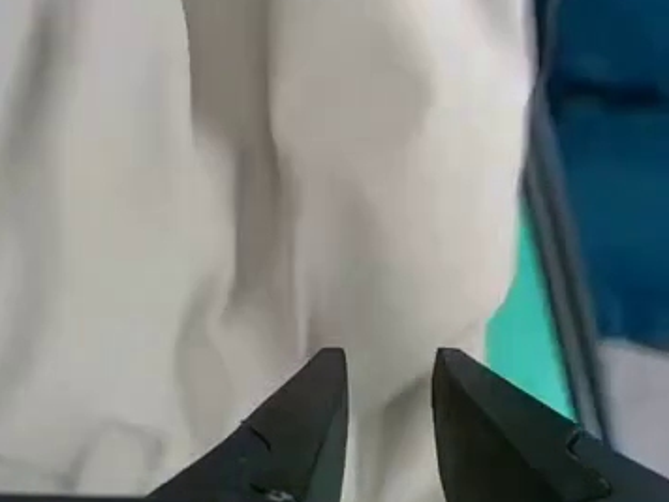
1. Along the viewing direction, how far away is pixel (617, 32) in centimeters? A rough figure will do. Leave out the unit.
58
2. What's the z-distance of pixel (624, 292) from the camera in centimeters? A rough figure will do. Leave out the unit.
58
3. I want to know how far pixel (596, 128) is from the camera. (Unit: centimeters) A rough figure will do. Leave out the unit.
57
4. Need depth of pixel (658, 339) from the camera. (Unit: centimeters) A rough figure will do. Leave out the unit.
64
